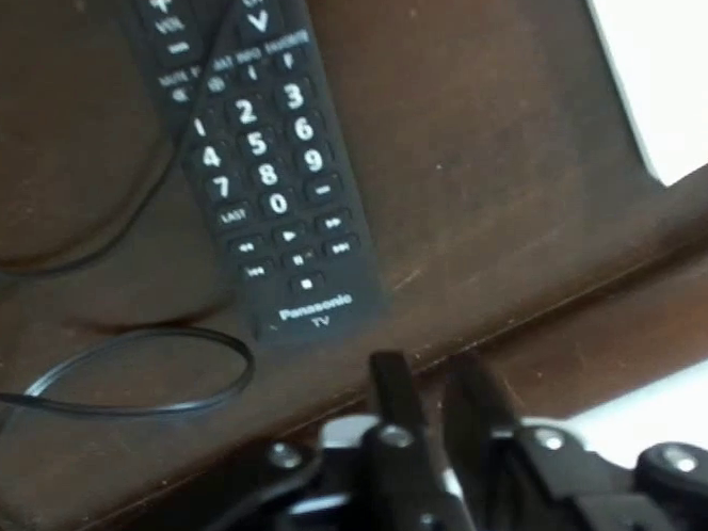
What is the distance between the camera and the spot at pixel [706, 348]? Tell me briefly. Seen from the camera, the spot at pixel [706, 348] lies at a depth of 30.1 centimeters.
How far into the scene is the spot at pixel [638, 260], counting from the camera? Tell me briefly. The camera sees the spot at pixel [638, 260] at a depth of 30.9 centimeters.
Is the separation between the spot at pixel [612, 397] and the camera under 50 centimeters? Yes.
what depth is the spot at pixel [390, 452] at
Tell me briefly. Relative to the camera, the spot at pixel [390, 452] sits at a depth of 12.2 centimeters.
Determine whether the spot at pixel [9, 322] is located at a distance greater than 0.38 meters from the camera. No.
